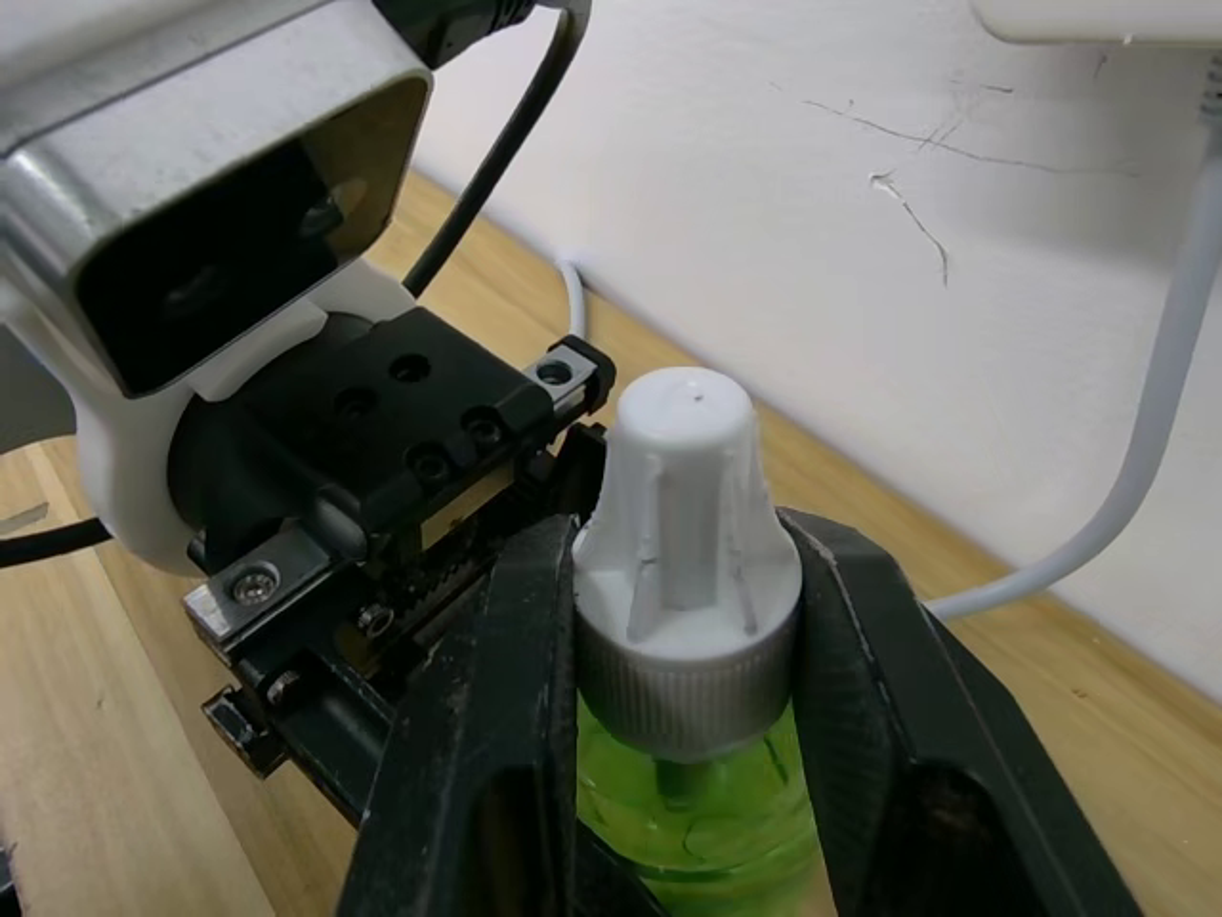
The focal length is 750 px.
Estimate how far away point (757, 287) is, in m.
0.289
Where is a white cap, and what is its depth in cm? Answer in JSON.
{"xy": [684, 558], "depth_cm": 7.6}
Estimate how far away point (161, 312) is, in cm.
7.2
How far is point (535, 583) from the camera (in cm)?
7.8
